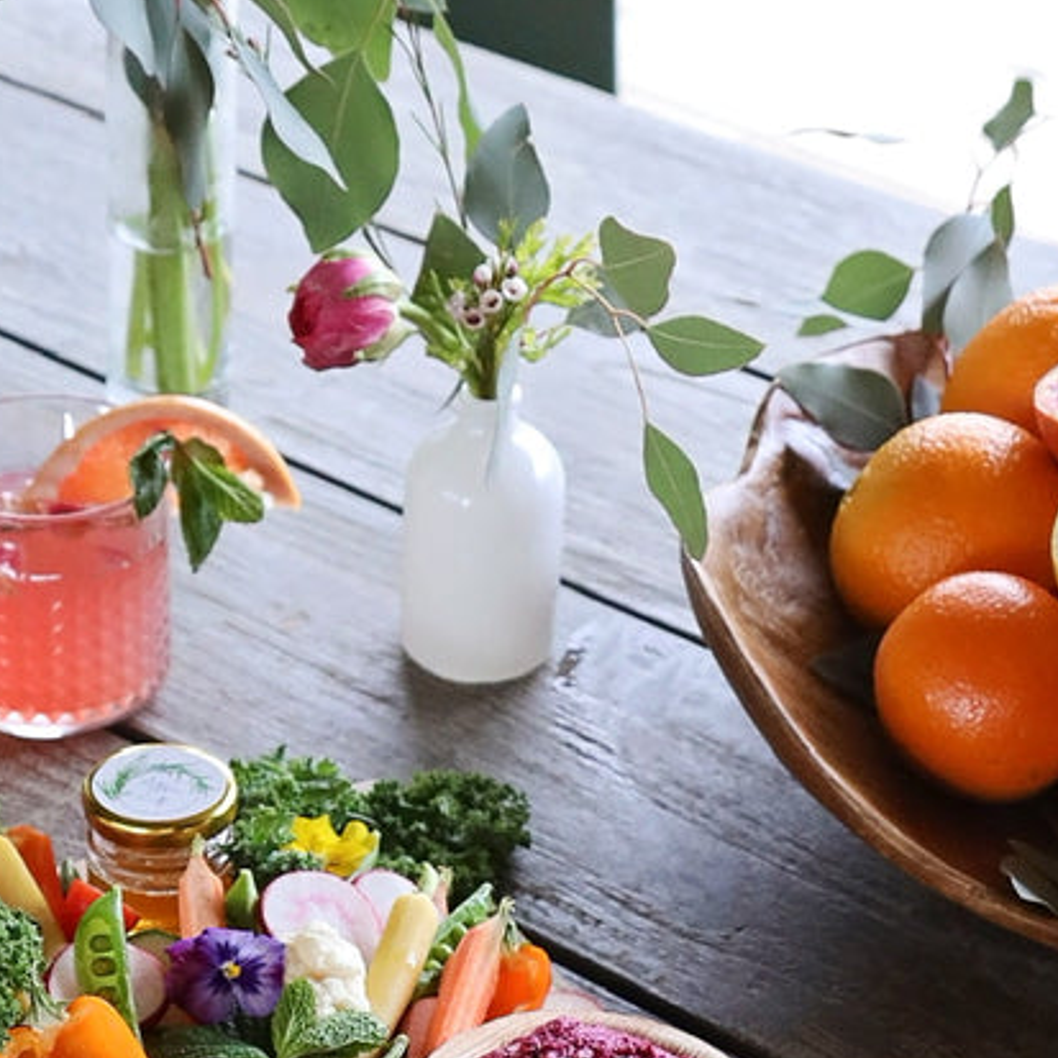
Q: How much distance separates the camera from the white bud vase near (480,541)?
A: about 1.34 meters
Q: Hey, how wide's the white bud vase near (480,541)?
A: about 0.05 meters
